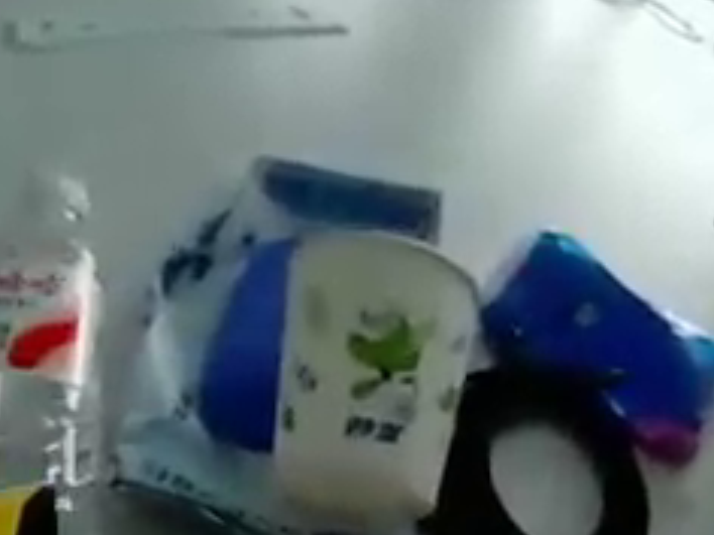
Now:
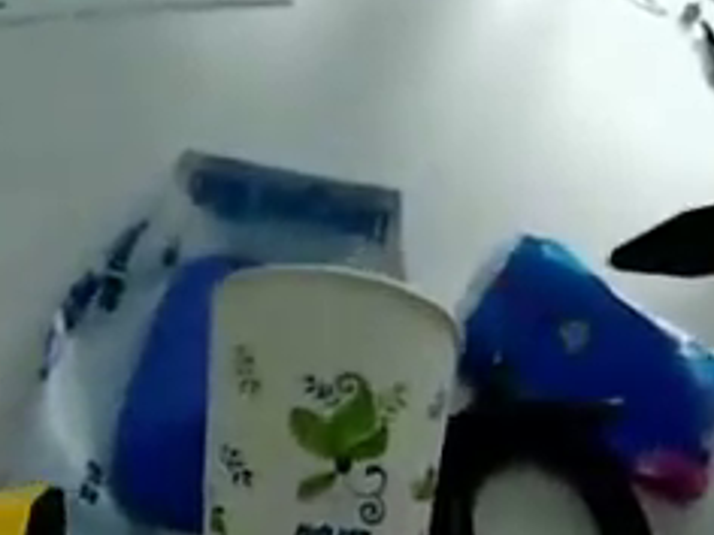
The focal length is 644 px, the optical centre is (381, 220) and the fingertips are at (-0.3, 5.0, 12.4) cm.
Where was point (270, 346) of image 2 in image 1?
[335, 287]
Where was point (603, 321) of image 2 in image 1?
[610, 305]
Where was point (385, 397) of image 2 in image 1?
[419, 329]
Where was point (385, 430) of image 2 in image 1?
[418, 353]
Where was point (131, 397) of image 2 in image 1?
[216, 345]
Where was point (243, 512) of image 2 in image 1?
[308, 409]
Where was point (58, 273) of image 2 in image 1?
[154, 249]
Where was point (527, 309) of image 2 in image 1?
[545, 294]
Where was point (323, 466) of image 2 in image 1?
[370, 374]
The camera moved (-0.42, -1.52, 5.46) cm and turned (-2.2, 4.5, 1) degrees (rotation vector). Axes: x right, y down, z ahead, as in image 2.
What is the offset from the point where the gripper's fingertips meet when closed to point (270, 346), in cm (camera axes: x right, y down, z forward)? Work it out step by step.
In image 1: (335, 287)
Lens distortion: small
With the camera's turn undone = (335, 287) rotated by (2.2, -4.5, -1) degrees = (285, 264)
Parallax in y = 264 - 346 = -82 px
Pixels from centre = 264 - 220 = 44 px
Depth = (focal length · move down - pixels from centre · move ahead) / parallax = (644 · (-1.52) - 44 · 5.46) / (-82) = (-978.88 - 240.24) / (-82) = -1219.12 / (-82) = 14.9 cm
Right of the camera = (x - centre x) · depth / focal length = (270 - 381) · 14.9 / 644 = -2.6 cm
Down from the camera = (y - centre y) · depth / focal length = (346 - 220) · 14.9 / 644 = 2.9 cm
Offset = (right, down, depth) - fingertips = (-2.6, 2.9, 14.9) - (-0.3, 5.0, 12.4) = (-2.3, -2.1, 2.5) cm
Is that point where the fingertips would close? no
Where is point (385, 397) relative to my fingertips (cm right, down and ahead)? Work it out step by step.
In image 1: (419, 329)
Lens distortion: small
With the camera's turn undone = (419, 329) rotated by (2.2, -4.5, -1) degrees = (370, 303)
Parallax in y = 303 - 397 = -94 px
Pixels from centre = 303 - 220 = 83 px
Depth = (focal length · move down - pixels from centre · move ahead) / parallax = (644 · (-1.52) - 83 · 5.46) / (-94) = (-978.88 - 453.18) / (-94) = -1432.06 / (-94) = 15.2 cm
Right of the camera = (x - centre x) · depth / focal length = (385 - 381) · 15.2 / 644 = 0.1 cm
Down from the camera = (y - centre y) · depth / focal length = (397 - 220) · 15.2 / 644 = 4.2 cm
Offset = (right, down, depth) - fingertips = (0.1, 4.2, 15.2) - (-0.3, 5.0, 12.4) = (0.4, -0.8, 2.8) cm
Is that point where the fingertips would close? no
